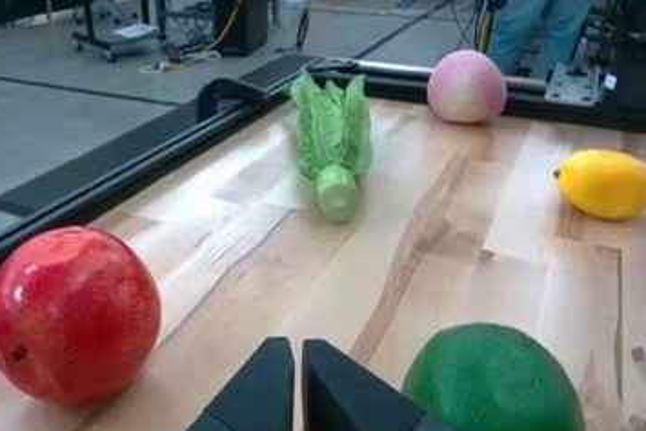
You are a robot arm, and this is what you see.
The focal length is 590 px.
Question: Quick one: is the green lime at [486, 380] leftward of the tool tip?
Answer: No.

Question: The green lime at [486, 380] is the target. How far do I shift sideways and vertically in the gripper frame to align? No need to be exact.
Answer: Right by 8 cm, then down by 6 cm.

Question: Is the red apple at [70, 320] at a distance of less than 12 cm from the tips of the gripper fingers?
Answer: No.

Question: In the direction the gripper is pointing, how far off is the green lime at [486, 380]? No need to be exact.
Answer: Around 9 cm.

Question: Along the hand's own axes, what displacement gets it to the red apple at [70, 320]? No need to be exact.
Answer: Left by 8 cm, then down by 5 cm, then forward by 13 cm.

